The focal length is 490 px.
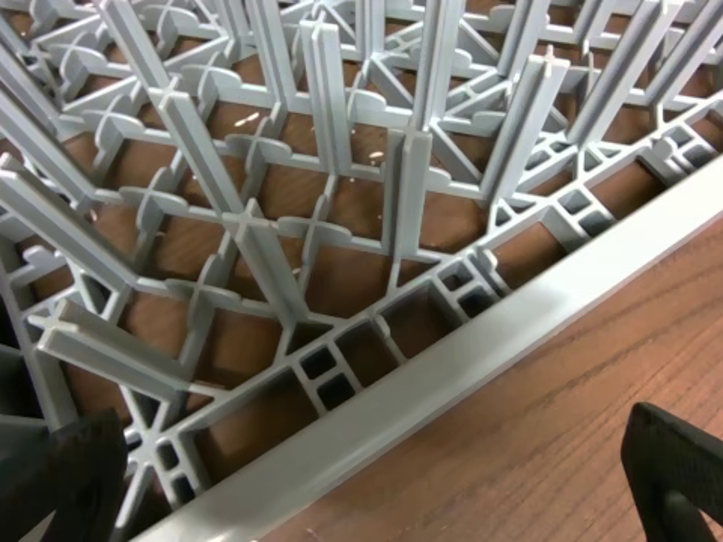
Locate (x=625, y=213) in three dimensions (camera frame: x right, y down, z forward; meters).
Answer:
(0.127, -0.028, 0.230)

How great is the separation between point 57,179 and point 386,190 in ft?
0.485

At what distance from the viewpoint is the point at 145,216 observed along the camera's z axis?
0.219 m

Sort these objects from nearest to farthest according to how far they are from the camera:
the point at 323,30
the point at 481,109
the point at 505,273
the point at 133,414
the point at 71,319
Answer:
1. the point at 71,319
2. the point at 323,30
3. the point at 133,414
4. the point at 505,273
5. the point at 481,109

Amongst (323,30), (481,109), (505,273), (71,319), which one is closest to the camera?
(71,319)

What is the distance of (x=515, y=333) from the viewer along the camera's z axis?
179mm

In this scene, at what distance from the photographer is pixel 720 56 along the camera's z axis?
25.3 cm

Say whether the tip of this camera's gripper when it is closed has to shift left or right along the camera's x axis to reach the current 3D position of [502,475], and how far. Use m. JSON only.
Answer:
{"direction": "right", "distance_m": 0.052}

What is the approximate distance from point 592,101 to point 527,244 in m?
0.068

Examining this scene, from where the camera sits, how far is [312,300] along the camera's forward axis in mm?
216

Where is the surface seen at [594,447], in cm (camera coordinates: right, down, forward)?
(9.2, 7.0, 19.0)

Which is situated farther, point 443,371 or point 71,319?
point 443,371

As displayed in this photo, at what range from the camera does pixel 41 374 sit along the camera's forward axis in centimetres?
19.7

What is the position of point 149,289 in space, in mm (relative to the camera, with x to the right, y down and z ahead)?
(-91, 8, 212)

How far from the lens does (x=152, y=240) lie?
22.6 cm

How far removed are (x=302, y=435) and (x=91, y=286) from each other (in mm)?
116

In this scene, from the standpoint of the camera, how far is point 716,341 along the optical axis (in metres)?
0.206

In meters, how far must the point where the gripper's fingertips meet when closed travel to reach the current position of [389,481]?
0.105

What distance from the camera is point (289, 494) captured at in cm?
16.1

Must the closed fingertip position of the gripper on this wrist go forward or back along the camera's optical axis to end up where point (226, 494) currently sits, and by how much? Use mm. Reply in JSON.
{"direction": "forward", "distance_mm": 67}

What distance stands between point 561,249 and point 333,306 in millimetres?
108

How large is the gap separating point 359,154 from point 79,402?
16.8 centimetres

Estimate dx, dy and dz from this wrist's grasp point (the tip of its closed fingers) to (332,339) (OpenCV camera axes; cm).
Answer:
(-1.4, -0.7, 10.0)

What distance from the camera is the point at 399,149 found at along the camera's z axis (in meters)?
0.149

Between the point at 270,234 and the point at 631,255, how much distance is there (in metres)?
0.141

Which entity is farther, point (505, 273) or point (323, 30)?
point (505, 273)
